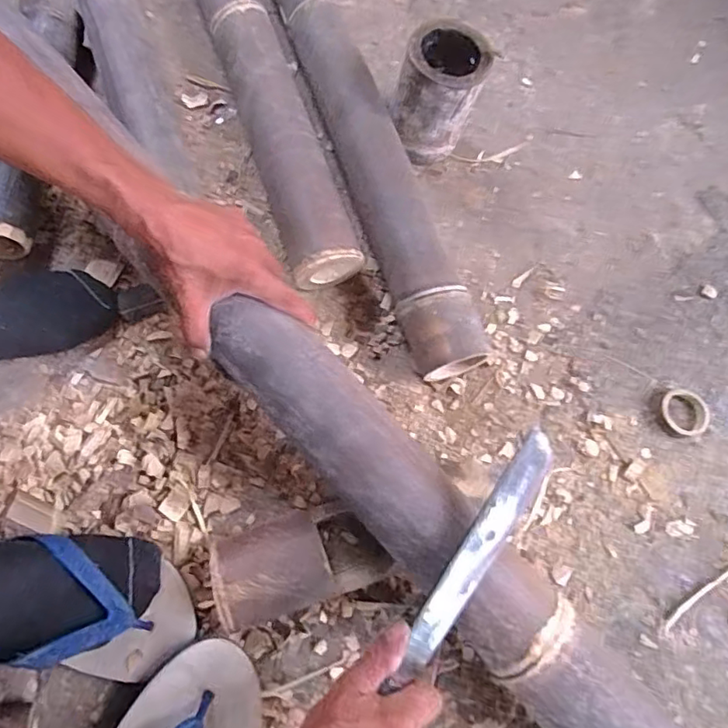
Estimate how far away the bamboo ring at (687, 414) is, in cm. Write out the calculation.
Opposite edges: (658, 413), (711, 413)
True size: about 5.9 cm
Size in pixels = 711 - 658 = 53 px
Focal length: about 560 px
Depth = focal length * true size / size in pixels = 560 * 5.9 / 53 = 62.3 cm
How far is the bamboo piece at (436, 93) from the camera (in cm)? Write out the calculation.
Opposite edges: (475, 29), (413, 164)
True size: about 18.2 cm
Size in pixels = sqrt((475 - 413)^2 + (164 - 29)^2) = 149 px
Depth = focal length * true size / size in pixels = 560 * 18.2 / 149 = 68.4 cm
